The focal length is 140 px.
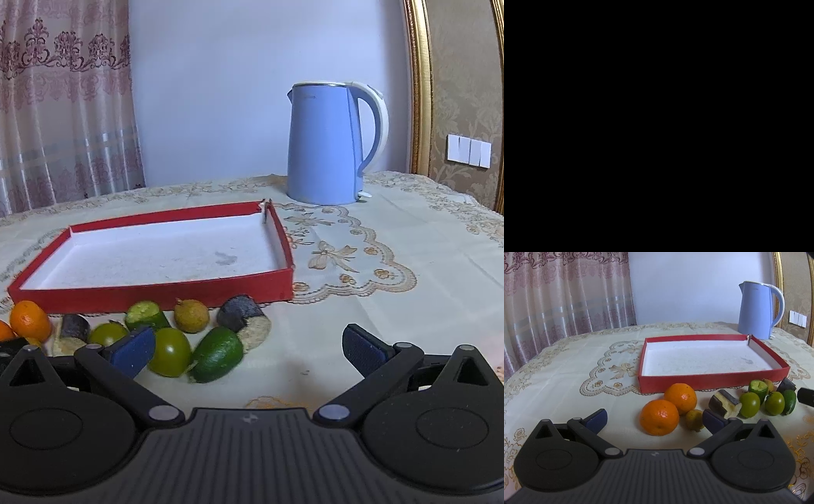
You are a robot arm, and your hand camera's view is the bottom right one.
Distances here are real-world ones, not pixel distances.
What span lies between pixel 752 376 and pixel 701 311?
1.03 metres

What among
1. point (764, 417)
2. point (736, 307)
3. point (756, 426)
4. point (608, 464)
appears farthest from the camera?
point (736, 307)

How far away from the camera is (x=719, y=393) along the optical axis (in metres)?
0.17

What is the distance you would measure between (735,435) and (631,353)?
1.093 feet

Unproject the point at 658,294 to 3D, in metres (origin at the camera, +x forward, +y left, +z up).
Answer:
(1.119, -0.028, 0.694)

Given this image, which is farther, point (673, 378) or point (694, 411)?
point (673, 378)

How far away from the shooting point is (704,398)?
0.21 m

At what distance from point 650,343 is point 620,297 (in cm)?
103.5

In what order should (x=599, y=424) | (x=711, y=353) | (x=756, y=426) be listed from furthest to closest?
(x=711, y=353) > (x=599, y=424) > (x=756, y=426)

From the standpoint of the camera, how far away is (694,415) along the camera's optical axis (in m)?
0.16

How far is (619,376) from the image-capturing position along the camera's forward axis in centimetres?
28.0

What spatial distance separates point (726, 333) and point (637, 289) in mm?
1013

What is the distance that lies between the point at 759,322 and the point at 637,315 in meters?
1.11

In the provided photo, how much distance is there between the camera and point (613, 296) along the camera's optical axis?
1076 mm

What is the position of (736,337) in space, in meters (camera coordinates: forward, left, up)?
(0.362, -0.236, 0.110)

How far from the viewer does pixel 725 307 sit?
96.6 centimetres

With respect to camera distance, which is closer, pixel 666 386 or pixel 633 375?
pixel 666 386

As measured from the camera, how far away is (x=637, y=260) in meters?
0.99

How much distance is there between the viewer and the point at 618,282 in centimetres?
106.1

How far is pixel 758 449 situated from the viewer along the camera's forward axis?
0.165ft

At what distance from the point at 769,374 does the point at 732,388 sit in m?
0.08

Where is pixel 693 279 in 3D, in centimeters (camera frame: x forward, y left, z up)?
(94.0, -30.1, 75.4)

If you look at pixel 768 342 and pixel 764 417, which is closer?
pixel 764 417
